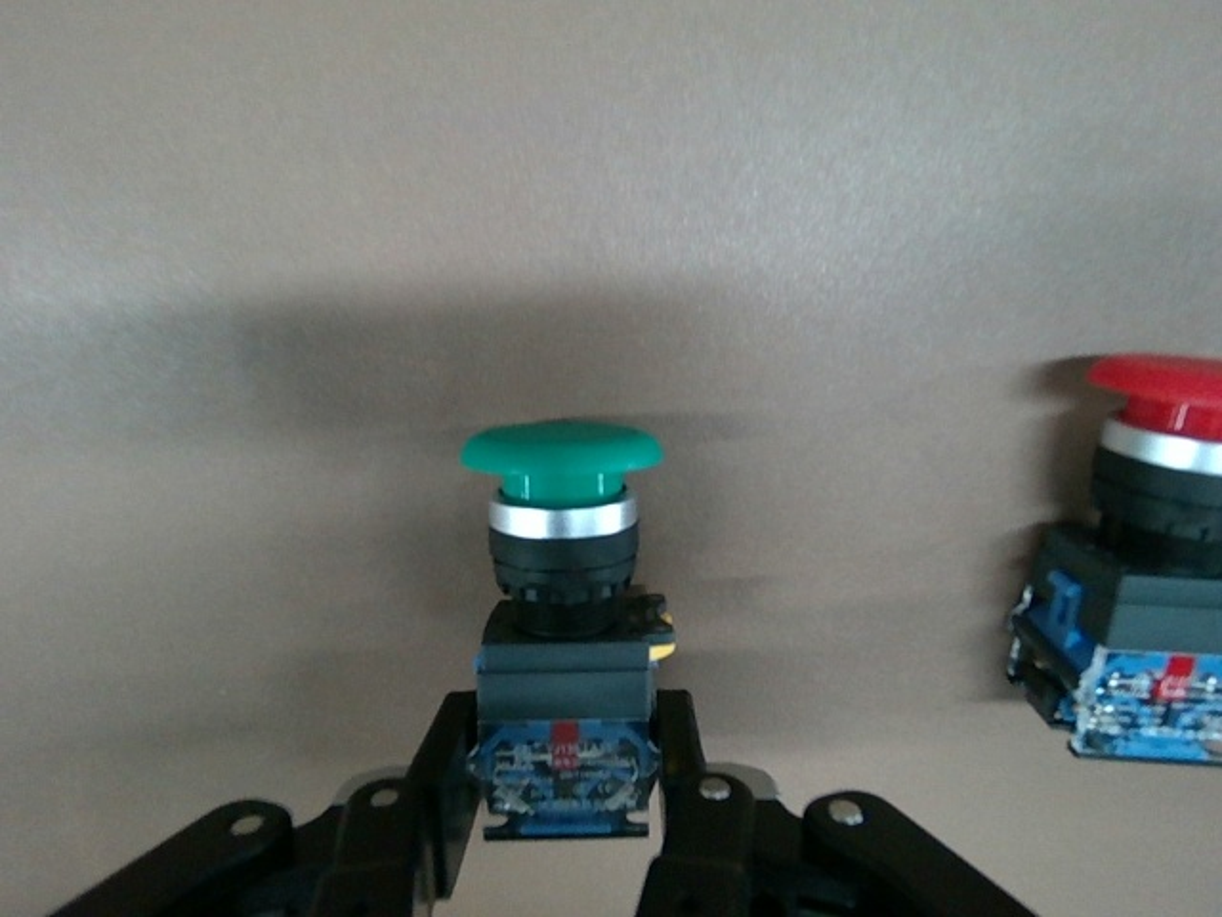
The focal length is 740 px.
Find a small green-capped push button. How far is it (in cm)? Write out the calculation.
Position in the image: (554, 463)
Endpoints: (463, 464), (657, 464)
Size in the image = 657 - 463 = 194 px
Real size ~ 3.7 cm
Distance from the camera = focal length * real size / size in the image = 740 * 3.7 / 194 = 14.1 cm
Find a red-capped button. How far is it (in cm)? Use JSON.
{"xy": [1173, 392], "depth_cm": 12.9}
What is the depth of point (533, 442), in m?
0.14
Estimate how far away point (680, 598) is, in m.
0.17
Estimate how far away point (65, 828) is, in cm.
18.2
